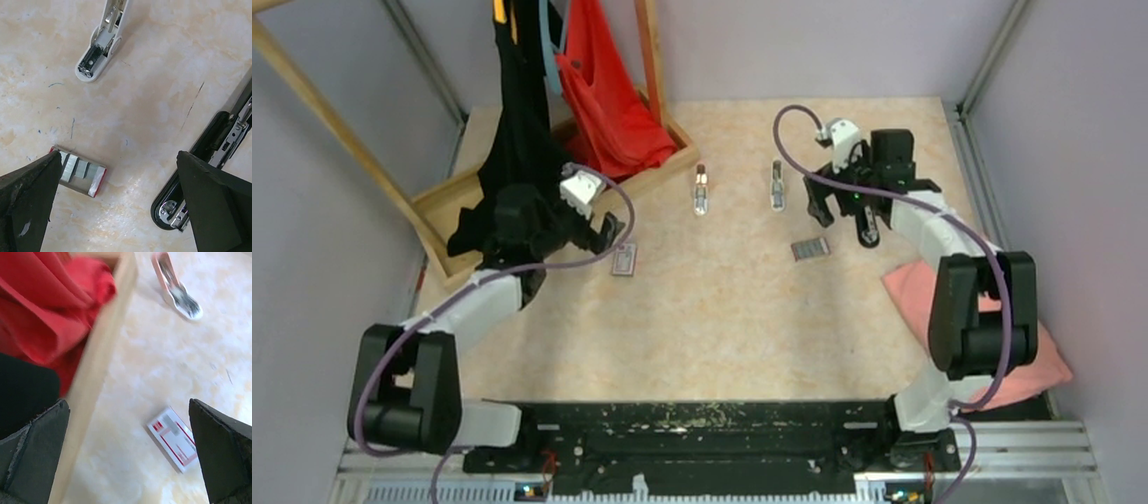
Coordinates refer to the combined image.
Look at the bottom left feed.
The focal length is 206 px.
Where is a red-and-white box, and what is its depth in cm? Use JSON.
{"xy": [173, 438], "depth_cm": 24.4}
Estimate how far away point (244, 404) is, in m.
0.253
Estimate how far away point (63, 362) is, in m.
0.307
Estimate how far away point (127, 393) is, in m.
0.288
